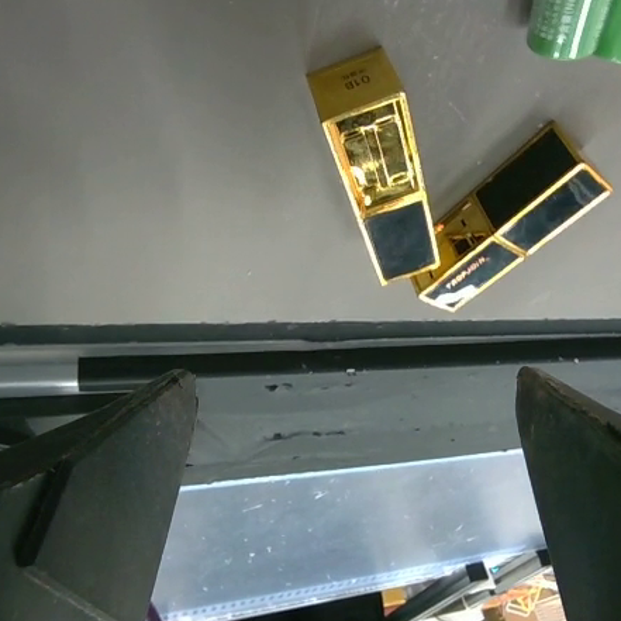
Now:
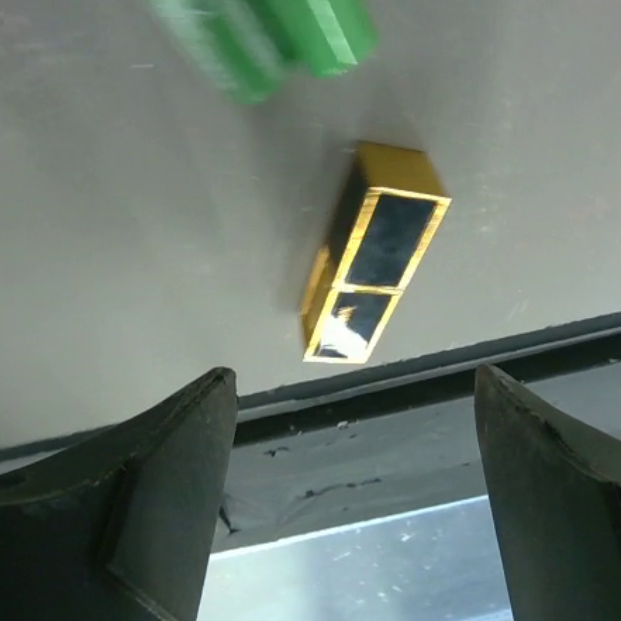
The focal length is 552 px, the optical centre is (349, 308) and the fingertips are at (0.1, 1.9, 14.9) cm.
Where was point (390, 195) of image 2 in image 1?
[585, 173]
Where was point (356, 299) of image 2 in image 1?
[495, 252]
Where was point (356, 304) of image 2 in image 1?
[490, 257]
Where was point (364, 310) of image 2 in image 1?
[491, 264]
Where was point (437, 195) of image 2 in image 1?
[606, 182]
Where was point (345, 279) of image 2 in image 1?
[504, 232]
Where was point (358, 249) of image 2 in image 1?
[531, 210]
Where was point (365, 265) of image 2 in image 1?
[524, 224]
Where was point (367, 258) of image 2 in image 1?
[531, 220]
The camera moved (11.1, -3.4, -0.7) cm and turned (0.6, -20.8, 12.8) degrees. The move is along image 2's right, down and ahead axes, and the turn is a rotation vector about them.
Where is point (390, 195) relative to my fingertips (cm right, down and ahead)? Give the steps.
Same point in image 1: (585, 173)
Lens distortion: small
Without the rotation = (585, 173) rotated by (-0.6, 20.8, -12.8) degrees = (827, 58)
Parallax in x = 827 - 390 = 437 px
Pixels from centre = 827 - 349 = 478 px
Depth = (focal length * move right - pixels from centre * move ahead) / parallax = (552 * 11.1 - 478 * (-0.7)) / 437 = (6127.2 - (-334.6)) / 437 = 6461.8 / 437 = 14.8 cm
Right of the camera = (x - centre x) * depth / focal length = (390 - 349) * 14.8 / 552 = 1.1 cm
Down from the camera = (y - centre y) * depth / focal length = (195 - 308) * 14.8 / 552 = -3.0 cm
From the fingertips = (right, down, depth) - fingertips = (1.1, -3.0, 14.8) - (0.1, 1.9, 14.9) = (1.0, -4.9, -0.1) cm
If I closed now, would that point be between the fingertips? no
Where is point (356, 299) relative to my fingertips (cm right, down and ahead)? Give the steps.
Same point in image 1: (495, 252)
Lens distortion: small
Without the rotation = (495, 252) rotated by (-0.6, 20.8, -12.8) degrees = (722, 186)
Parallax in x = 722 - 356 = 366 px
Pixels from centre = 722 - 349 = 373 px
Depth = (focal length * move right - pixels from centre * move ahead) / parallax = (552 * 11.1 - 373 * (-0.7)) / 366 = (6127.2 - (-261.1)) / 366 = 6388.3 / 366 = 17.5 cm
Right of the camera = (x - centre x) * depth / focal length = (356 - 349) * 17.5 / 552 = 0.2 cm
Down from the camera = (y - centre y) * depth / focal length = (299 - 308) * 17.5 / 552 = -0.3 cm
From the fingertips = (right, down, depth) - fingertips = (0.2, -0.3, 17.5) - (0.1, 1.9, 14.9) = (0.1, -2.2, 2.6) cm
If I closed now, would that point be between the fingertips? no
